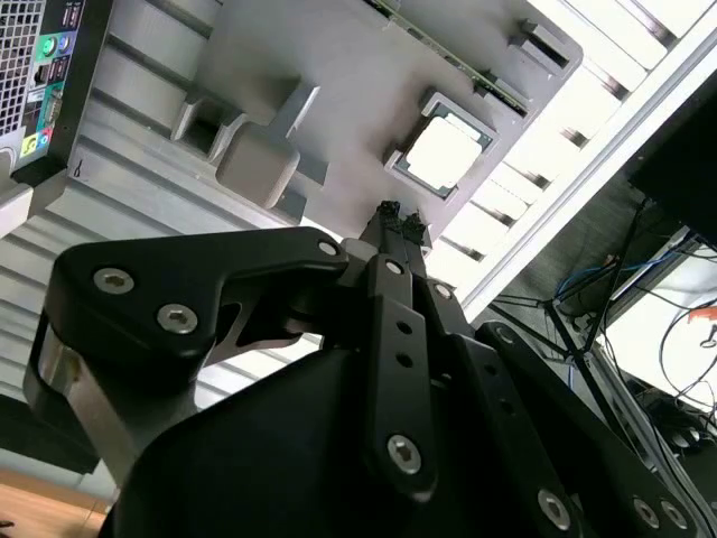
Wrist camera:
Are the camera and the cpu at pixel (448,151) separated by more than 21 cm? yes
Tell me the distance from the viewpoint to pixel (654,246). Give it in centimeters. 130.1 cm
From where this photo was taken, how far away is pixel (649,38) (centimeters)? 29.2 cm
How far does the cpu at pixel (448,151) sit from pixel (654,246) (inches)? 50.5 in
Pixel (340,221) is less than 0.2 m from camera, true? no
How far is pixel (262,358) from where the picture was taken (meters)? 0.451 m
